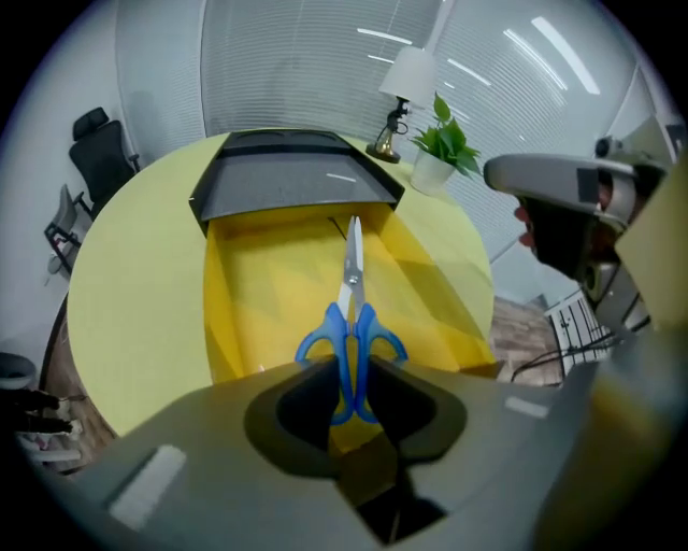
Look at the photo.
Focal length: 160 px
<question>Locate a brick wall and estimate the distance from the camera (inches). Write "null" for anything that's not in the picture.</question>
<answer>null</answer>
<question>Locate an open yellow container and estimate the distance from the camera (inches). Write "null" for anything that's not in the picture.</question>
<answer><253, 296>, 5.3 inches</answer>
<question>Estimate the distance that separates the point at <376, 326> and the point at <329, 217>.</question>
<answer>6.3 inches</answer>
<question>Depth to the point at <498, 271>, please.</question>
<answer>44.5 inches</answer>
